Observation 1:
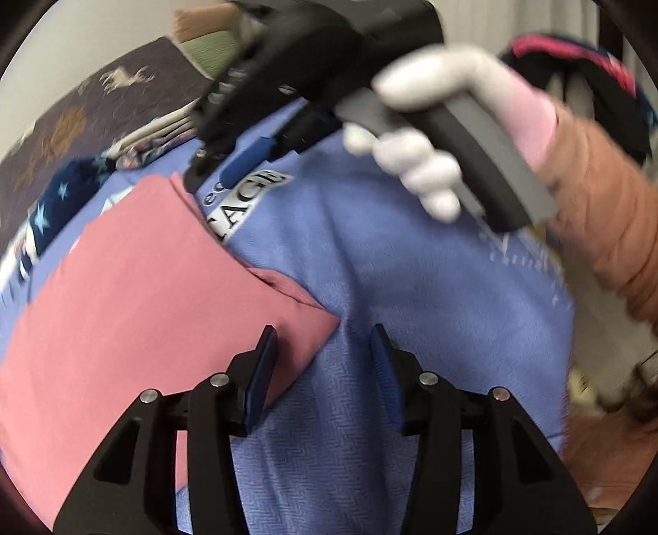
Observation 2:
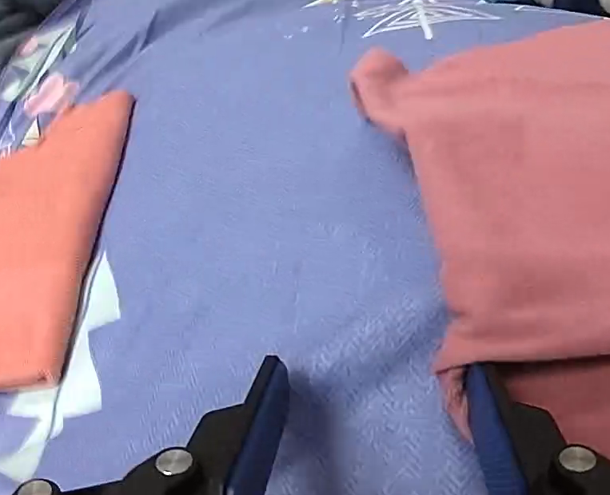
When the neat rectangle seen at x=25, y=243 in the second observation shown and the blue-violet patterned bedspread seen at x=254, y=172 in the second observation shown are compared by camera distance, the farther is the neat rectangle.
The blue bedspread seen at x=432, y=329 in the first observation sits 124 millimeters from the camera.
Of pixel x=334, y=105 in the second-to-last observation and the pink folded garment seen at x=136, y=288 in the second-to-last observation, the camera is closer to pixel x=334, y=105 in the second-to-last observation.
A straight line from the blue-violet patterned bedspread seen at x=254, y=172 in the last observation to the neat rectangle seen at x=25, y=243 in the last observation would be 198 millimeters long.
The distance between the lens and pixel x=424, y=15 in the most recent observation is 288 millimeters.
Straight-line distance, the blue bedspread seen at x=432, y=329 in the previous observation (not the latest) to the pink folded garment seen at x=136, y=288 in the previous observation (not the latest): 196 millimeters.
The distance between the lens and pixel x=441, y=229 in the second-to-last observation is 162 millimeters.
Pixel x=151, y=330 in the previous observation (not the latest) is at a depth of 125 millimeters.
